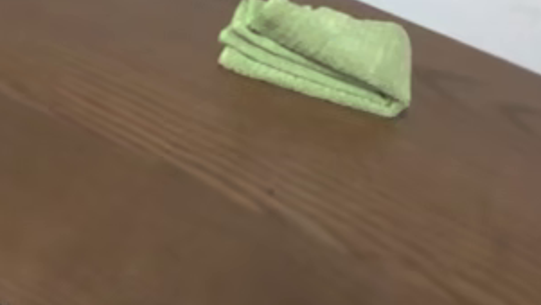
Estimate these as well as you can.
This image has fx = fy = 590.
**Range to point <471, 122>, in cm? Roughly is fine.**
Point <471, 122> sits about 52 cm away.

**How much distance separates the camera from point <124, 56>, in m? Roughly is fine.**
Looks like 0.48 m.

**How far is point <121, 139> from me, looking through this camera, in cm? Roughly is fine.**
Its depth is about 41 cm.

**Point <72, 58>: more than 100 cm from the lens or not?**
No.

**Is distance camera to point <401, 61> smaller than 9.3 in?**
No.

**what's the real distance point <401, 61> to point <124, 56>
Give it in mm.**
235 mm or so.

